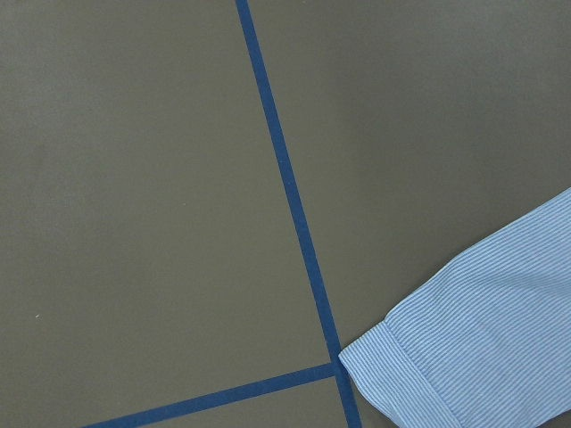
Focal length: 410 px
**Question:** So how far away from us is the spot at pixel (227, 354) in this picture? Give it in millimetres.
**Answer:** About 313 millimetres.

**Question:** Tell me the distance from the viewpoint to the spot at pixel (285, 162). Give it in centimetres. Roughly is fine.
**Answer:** About 33 centimetres.

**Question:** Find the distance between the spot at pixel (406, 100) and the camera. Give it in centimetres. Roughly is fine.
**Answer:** About 34 centimetres.

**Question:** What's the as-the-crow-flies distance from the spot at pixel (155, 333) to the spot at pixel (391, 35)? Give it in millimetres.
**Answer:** About 307 millimetres.

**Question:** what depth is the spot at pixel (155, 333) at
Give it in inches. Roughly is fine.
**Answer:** About 12 inches.

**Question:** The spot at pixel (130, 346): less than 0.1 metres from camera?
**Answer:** Nope.

